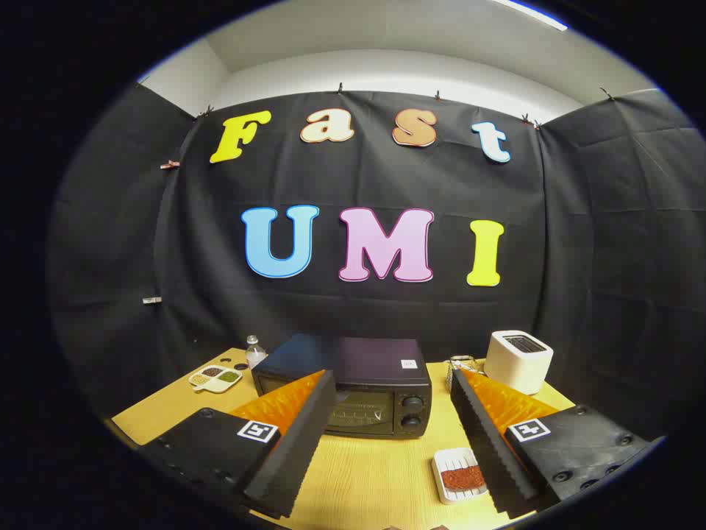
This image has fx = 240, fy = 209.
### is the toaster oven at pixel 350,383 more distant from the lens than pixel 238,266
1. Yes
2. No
2

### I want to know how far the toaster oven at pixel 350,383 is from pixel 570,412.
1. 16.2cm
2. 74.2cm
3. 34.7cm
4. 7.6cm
3

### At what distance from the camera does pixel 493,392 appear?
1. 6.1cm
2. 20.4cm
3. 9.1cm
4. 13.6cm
3

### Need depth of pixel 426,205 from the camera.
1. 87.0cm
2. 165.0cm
1

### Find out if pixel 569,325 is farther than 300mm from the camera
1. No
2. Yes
2

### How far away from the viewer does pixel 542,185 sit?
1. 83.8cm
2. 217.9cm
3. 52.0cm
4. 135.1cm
1

